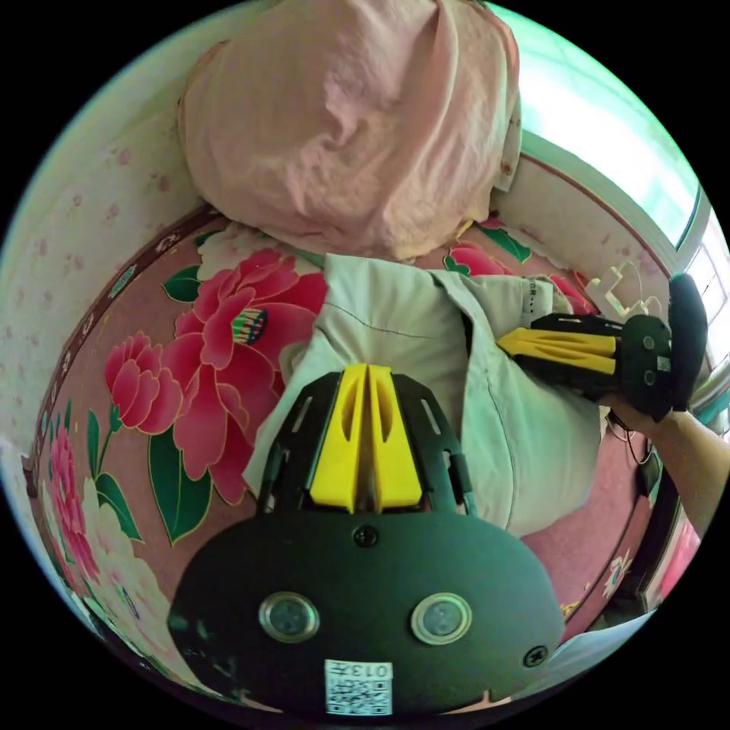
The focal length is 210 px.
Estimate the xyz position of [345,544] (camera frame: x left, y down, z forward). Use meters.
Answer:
(0.006, 0.044, 0.044)

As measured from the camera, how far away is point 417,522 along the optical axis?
0.160ft

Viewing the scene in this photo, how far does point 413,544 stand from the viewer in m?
0.044

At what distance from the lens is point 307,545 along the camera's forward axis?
0.141 ft

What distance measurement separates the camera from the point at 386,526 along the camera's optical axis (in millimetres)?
48

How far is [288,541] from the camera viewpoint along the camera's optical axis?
4.3 centimetres

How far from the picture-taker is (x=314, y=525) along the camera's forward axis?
4.8 centimetres

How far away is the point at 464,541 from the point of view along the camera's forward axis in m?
0.043

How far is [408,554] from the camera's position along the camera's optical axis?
0.136 feet

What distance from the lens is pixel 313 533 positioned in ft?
0.151
